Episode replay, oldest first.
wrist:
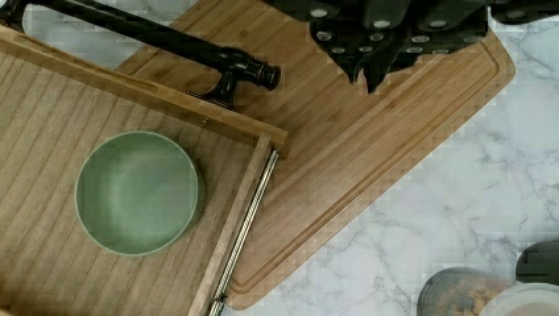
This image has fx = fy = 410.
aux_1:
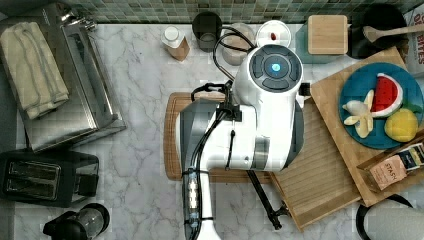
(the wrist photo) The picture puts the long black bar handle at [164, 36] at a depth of 382 millimeters.
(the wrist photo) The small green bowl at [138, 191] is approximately 121 millimeters in width.
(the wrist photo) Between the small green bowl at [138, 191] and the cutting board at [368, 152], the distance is 248 millimeters.
